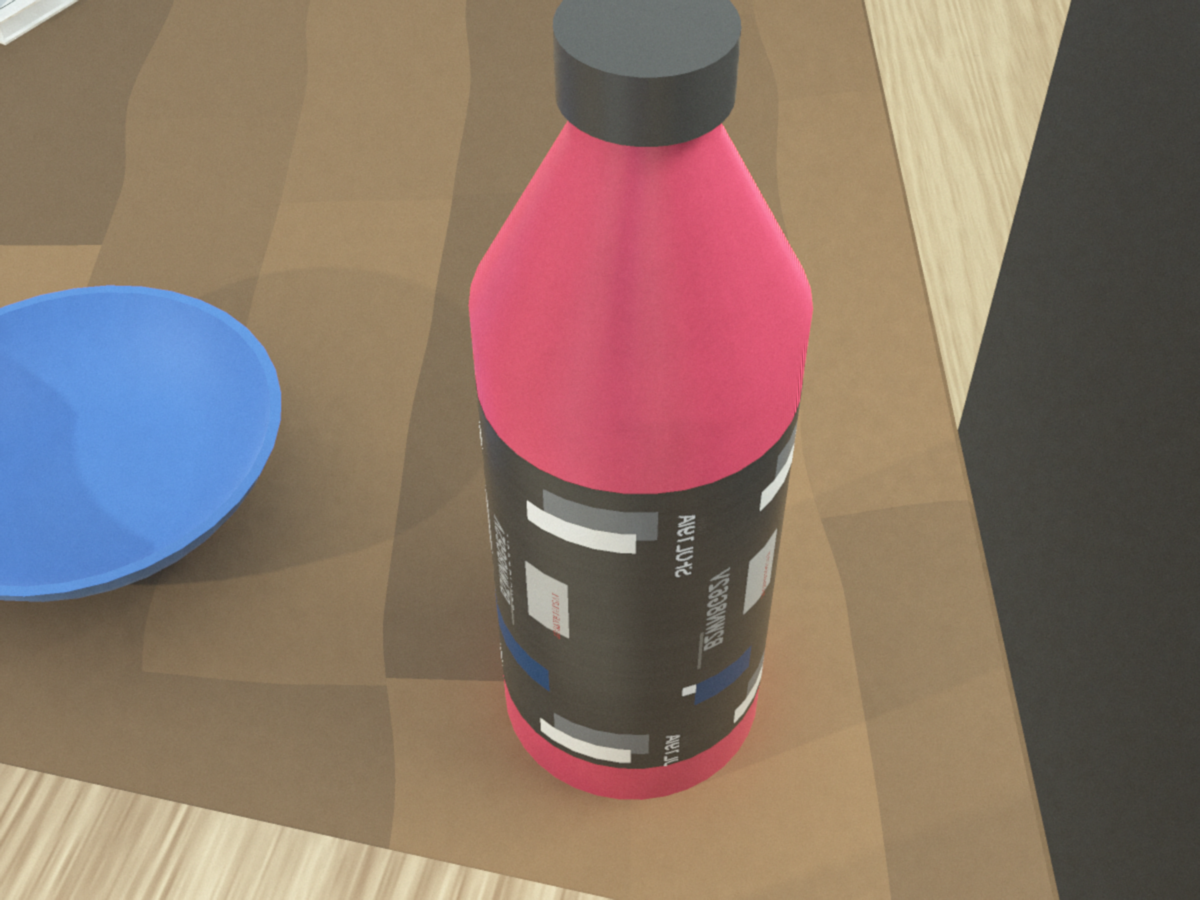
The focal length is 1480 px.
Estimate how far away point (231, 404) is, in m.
0.43
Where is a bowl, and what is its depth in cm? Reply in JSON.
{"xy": [123, 435], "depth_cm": 43.2}
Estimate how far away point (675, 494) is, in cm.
27.3
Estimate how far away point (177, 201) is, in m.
0.51
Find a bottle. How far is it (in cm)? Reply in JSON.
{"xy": [638, 408], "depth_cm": 25.6}
